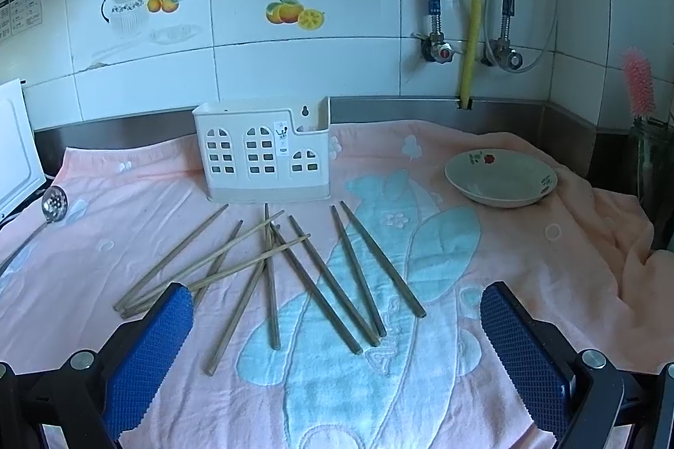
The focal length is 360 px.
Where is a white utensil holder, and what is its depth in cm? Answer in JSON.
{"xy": [262, 149], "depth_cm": 48.6}
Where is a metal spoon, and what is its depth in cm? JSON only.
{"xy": [54, 204], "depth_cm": 47.4}
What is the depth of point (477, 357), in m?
0.266
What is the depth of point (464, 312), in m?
0.316
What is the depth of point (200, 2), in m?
0.529
